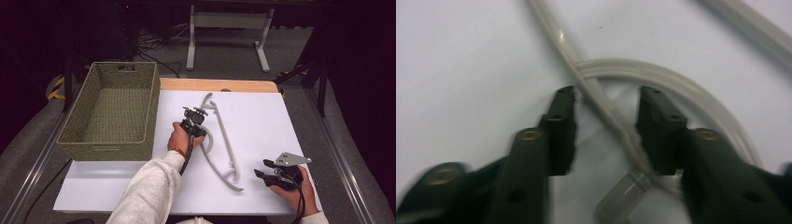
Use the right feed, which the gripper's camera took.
1. Assess if pixel 613,115 is at a larger distance from the camera than pixel 549,24.
Nope.
2. Assess if pixel 761,30 is at a larger distance from the camera than pixel 595,89.
Yep.
3. Find the depth of pixel 716,54. (Unit: millimeters) Roughly is fine.
119
4. How far does the camera sit from pixel 746,101? (Unit: millimeters) Roughly is fine.
114
